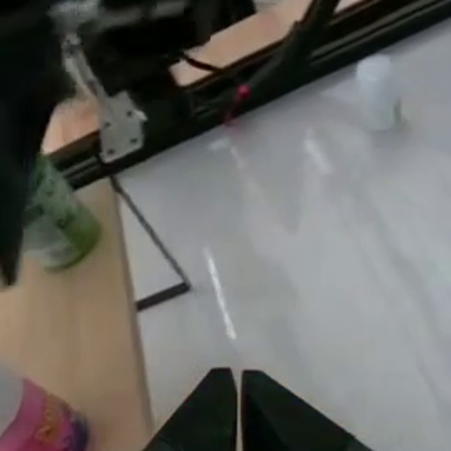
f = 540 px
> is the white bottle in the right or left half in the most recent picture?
Right
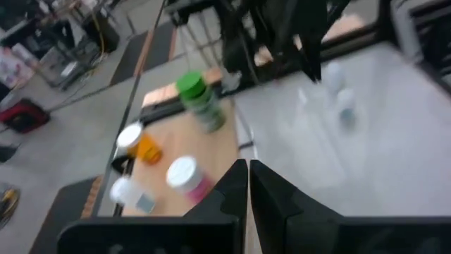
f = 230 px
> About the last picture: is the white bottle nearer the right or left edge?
Left
